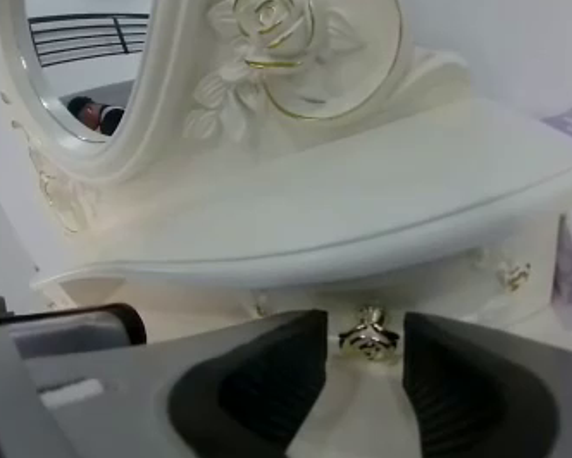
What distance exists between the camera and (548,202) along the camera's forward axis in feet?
0.159

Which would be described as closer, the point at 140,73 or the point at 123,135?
the point at 140,73

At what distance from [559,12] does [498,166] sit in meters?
0.200

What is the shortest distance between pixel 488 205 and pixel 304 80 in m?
0.163

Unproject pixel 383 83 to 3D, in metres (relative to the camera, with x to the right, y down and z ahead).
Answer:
(0.062, -0.099, 0.150)

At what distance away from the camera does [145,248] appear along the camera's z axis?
18.0 centimetres

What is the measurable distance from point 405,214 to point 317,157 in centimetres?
12.5

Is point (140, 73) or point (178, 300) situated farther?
point (178, 300)

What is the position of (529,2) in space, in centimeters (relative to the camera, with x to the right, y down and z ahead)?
(17.2, -17.0, 9.2)

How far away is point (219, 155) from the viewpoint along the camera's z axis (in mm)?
250

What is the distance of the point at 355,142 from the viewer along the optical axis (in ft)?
0.565

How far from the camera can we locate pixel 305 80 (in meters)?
0.174

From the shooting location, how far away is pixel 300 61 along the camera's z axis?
0.521ft

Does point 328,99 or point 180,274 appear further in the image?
point 328,99

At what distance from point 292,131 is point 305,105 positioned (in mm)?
26

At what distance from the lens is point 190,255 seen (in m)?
0.126

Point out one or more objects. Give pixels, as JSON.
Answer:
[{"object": "gold drawer knob", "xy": [367, 336]}]

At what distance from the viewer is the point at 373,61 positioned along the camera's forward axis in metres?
0.146
